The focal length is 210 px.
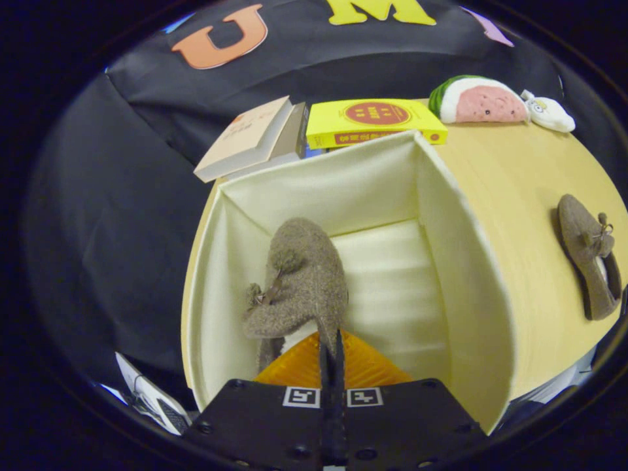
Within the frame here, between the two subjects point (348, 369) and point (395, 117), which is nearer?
point (348, 369)

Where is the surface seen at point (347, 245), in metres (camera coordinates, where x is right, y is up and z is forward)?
(0.041, -0.015, 0.264)

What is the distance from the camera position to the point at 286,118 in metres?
0.41

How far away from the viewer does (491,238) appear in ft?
0.69

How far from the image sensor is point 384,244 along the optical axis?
24.7cm

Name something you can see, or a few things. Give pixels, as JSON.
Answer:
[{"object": "worktop", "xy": [523, 190]}, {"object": "box", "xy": [463, 275]}]

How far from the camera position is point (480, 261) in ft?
0.29

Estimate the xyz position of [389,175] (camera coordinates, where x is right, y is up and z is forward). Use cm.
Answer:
(6.5, 6.1, 17.1)

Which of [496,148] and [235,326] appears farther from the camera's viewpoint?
[496,148]

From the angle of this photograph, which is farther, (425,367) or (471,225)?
(425,367)

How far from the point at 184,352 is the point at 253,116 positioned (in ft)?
1.96

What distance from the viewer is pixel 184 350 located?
0.895 ft

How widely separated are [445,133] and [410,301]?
1.163 feet

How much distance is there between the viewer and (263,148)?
1.078ft

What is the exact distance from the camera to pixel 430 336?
0.557 ft

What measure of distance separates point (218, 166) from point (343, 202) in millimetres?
284

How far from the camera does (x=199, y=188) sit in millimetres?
805

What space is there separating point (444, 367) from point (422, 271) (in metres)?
0.13
